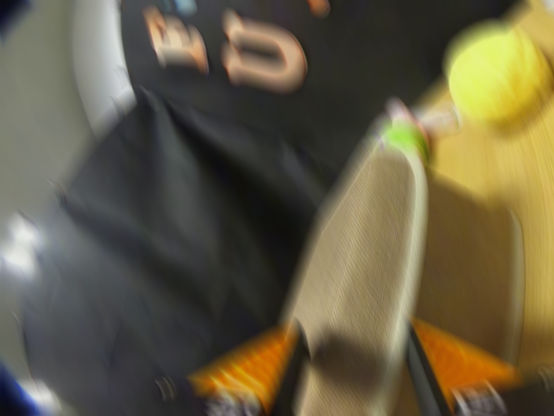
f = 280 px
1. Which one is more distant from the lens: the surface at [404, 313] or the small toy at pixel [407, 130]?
The small toy at pixel [407, 130]
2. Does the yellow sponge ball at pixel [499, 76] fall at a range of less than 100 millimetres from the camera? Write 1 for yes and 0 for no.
0
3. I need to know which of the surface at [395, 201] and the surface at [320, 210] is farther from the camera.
The surface at [320, 210]
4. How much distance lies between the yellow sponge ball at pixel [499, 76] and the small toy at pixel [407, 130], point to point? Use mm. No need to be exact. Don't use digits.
Two hundred ninety-four millimetres
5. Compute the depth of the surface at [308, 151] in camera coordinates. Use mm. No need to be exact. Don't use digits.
One thousand two hundred forty millimetres
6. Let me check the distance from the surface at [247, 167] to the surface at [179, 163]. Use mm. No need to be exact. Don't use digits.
Three hundred twenty-three millimetres
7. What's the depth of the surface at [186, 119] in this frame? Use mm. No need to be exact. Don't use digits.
One thousand three hundred forty millimetres
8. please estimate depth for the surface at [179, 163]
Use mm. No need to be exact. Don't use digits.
One thousand two hundred forty millimetres
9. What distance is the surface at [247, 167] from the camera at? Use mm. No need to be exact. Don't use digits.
One thousand two hundred forty-five millimetres
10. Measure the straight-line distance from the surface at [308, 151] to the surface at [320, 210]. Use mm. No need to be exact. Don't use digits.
Three hundred eight millimetres
